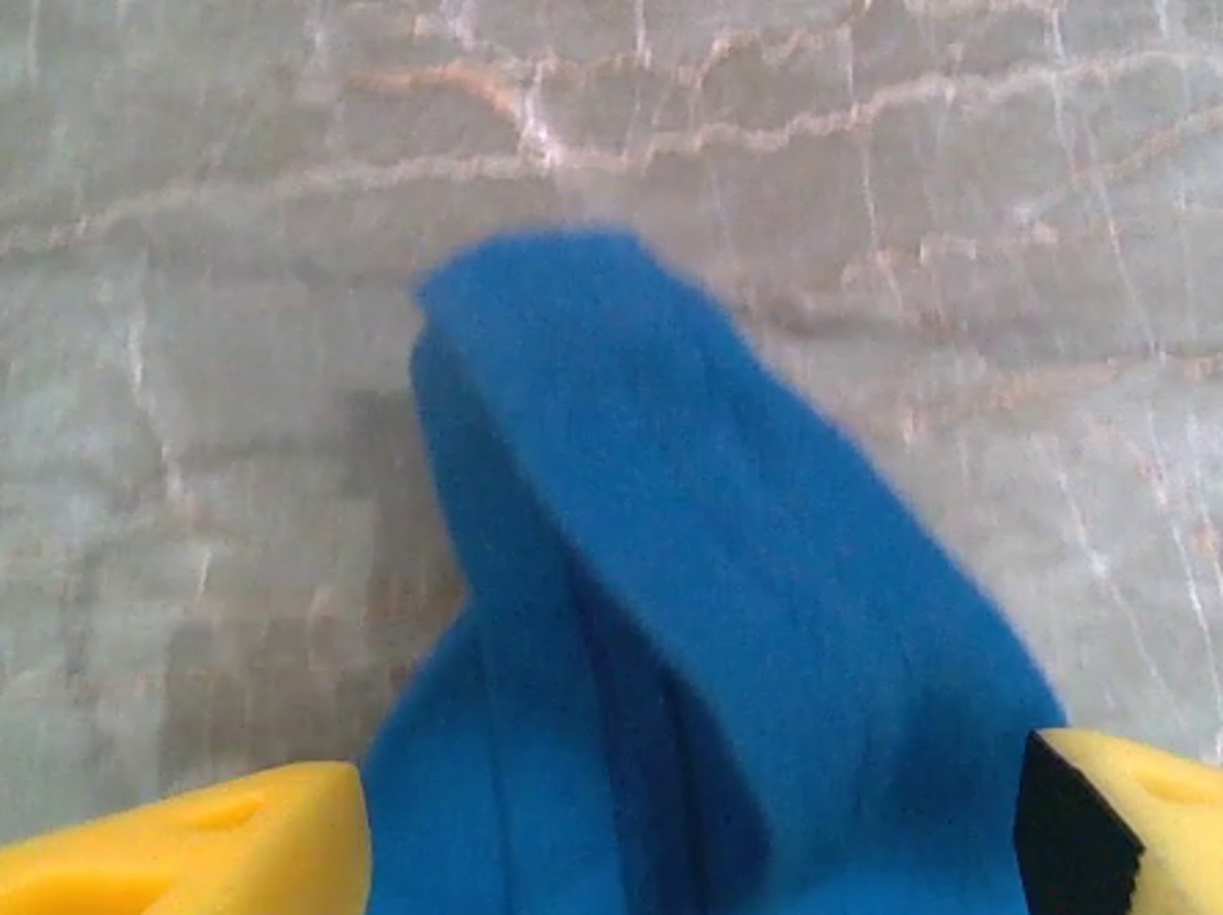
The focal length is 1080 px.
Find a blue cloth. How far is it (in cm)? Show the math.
Position in the image: (693, 781)
Opposite edges: (446, 637), (1028, 657)
Apparent size = √((1028 − 446)² + (657 − 637)²) = 582 px
Real size ≈ 6.2 cm
Depth = focal length × real size ÷ apparent size = 1080 × 6.2 ÷ 582 = 11.5 cm
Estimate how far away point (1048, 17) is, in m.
0.123
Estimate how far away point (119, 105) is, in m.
0.106
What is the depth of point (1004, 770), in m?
0.112
